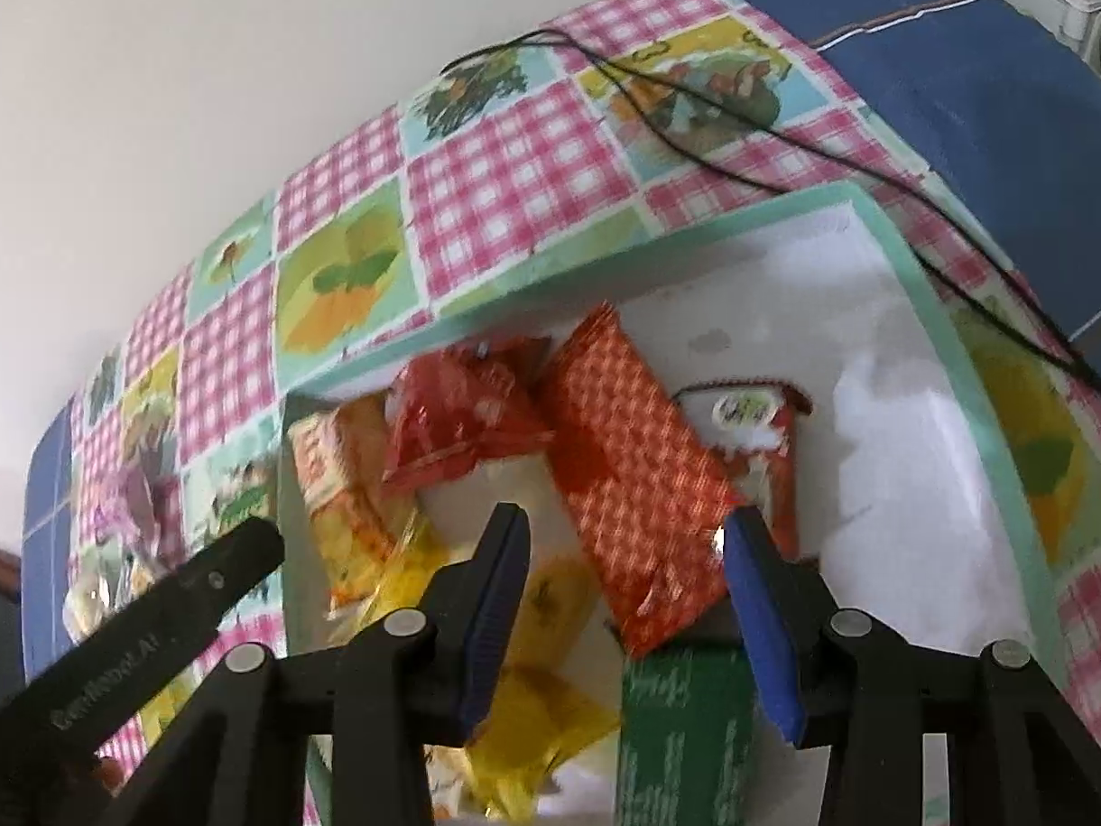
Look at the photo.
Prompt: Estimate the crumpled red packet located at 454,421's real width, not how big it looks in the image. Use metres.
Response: 0.057 metres.

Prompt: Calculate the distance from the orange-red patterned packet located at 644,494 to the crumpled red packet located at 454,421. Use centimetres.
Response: 7.1 centimetres.

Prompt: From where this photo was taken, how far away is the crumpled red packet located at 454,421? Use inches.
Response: 7.4 inches.

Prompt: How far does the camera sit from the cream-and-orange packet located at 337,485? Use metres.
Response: 0.203 metres.

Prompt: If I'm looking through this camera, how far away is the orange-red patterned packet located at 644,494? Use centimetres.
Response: 17.7 centimetres.

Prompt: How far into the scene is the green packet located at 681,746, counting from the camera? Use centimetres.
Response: 14.3 centimetres.

